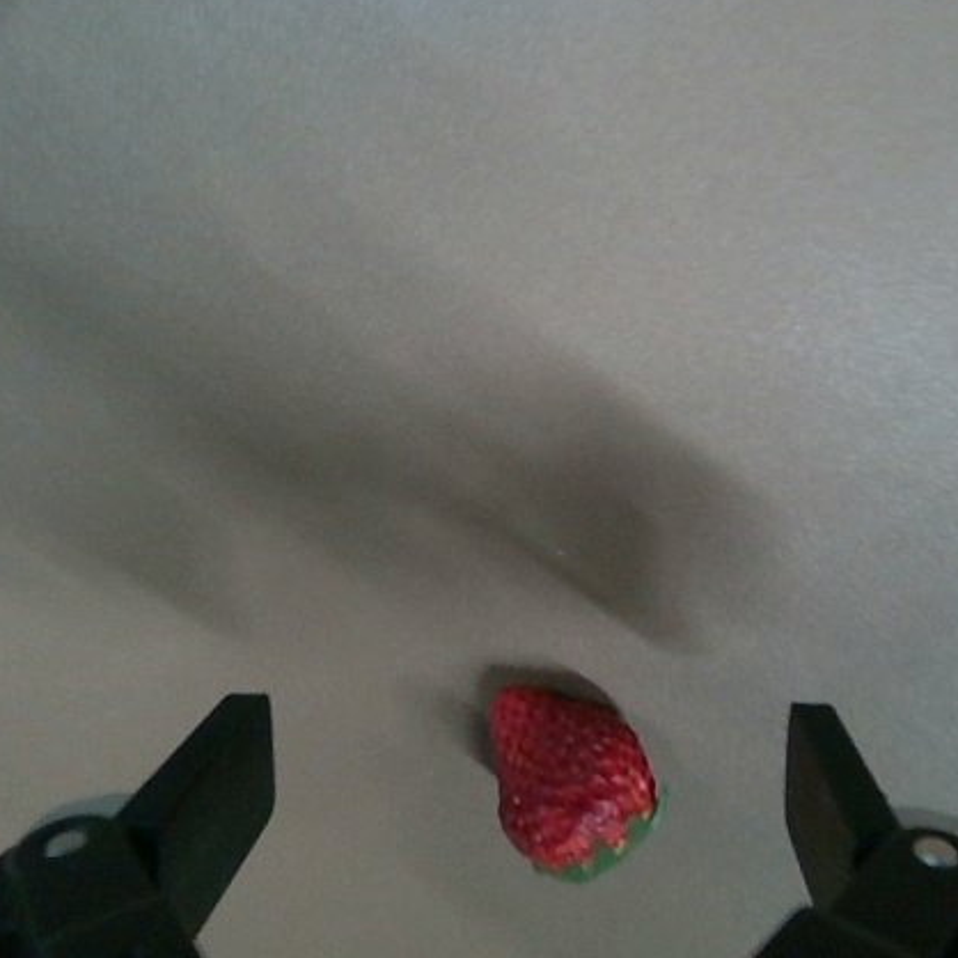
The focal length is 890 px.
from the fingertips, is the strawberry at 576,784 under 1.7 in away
yes
